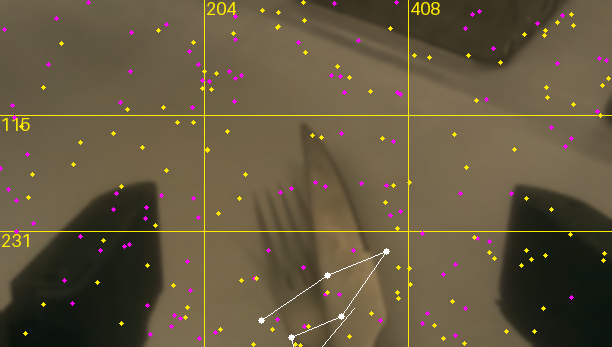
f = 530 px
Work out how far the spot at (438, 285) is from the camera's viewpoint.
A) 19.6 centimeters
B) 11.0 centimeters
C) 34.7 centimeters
A)
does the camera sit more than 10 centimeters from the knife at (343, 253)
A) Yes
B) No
A)
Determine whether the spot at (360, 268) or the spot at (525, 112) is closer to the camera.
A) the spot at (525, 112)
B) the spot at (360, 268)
B)
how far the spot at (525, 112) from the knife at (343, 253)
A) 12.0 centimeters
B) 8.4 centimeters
A)
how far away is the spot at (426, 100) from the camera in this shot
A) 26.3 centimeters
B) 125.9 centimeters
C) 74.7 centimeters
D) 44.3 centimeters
A)
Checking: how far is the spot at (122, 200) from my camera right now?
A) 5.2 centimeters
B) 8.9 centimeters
B)
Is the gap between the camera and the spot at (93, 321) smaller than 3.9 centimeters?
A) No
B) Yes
A)
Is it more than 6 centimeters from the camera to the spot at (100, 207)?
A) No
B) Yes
B)
